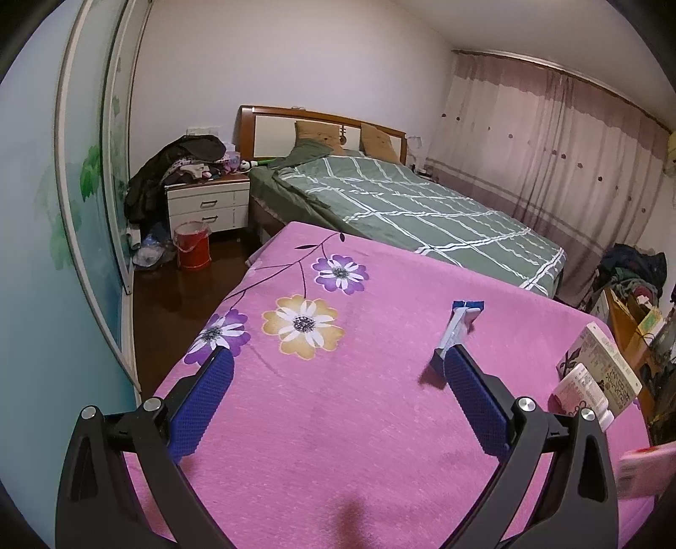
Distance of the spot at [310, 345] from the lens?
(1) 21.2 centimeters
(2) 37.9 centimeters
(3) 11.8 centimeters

1

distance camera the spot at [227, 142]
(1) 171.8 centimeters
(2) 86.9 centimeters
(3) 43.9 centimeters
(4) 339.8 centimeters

1

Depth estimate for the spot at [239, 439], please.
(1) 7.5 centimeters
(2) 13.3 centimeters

2

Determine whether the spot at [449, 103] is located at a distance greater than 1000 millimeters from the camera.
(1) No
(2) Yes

2

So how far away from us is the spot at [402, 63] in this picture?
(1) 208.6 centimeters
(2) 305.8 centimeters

1

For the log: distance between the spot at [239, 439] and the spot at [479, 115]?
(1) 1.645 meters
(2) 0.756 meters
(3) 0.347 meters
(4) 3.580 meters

4

